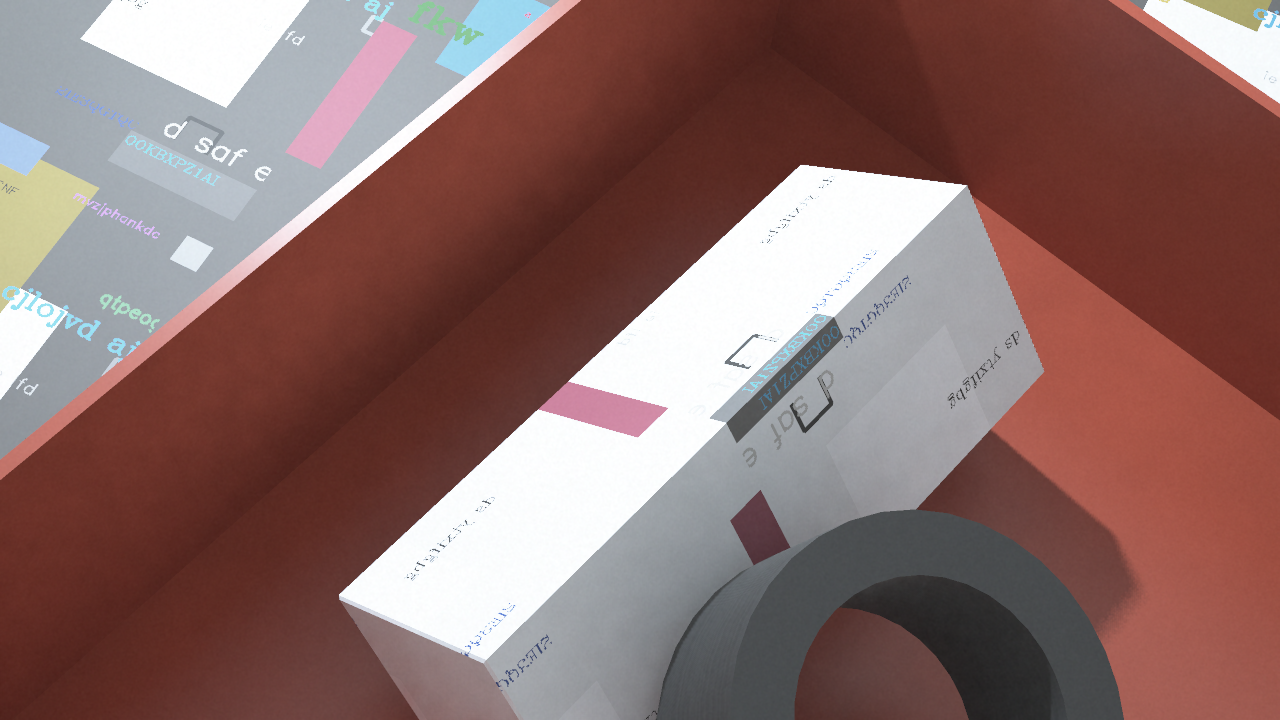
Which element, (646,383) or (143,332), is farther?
(143,332)

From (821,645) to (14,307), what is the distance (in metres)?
0.27

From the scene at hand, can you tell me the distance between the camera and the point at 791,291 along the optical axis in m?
0.62

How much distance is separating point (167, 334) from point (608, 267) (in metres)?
0.19

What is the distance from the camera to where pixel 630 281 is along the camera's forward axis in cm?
71.3

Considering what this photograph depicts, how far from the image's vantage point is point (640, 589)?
57.0 centimetres

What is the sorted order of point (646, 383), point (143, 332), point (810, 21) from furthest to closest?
point (810, 21) → point (143, 332) → point (646, 383)

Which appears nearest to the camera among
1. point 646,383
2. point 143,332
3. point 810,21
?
point 646,383

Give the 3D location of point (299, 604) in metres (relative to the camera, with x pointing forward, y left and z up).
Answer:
(0.648, 0.099, -0.071)

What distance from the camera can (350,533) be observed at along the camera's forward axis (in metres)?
0.66

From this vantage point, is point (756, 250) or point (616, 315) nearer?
point (756, 250)

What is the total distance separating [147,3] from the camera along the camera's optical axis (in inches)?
29.83

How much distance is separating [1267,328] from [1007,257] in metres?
0.09

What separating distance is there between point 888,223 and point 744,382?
70 mm

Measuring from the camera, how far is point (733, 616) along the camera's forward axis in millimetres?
549

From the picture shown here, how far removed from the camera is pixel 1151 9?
791 mm

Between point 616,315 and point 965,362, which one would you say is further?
point 616,315

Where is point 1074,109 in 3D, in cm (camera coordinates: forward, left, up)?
(67.6, -13.2, 7.6)

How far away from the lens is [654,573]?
1.876ft

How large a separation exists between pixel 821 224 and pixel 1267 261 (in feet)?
0.44

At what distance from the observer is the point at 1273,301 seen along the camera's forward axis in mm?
670

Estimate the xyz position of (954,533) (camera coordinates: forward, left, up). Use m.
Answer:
(0.562, -0.079, -0.044)
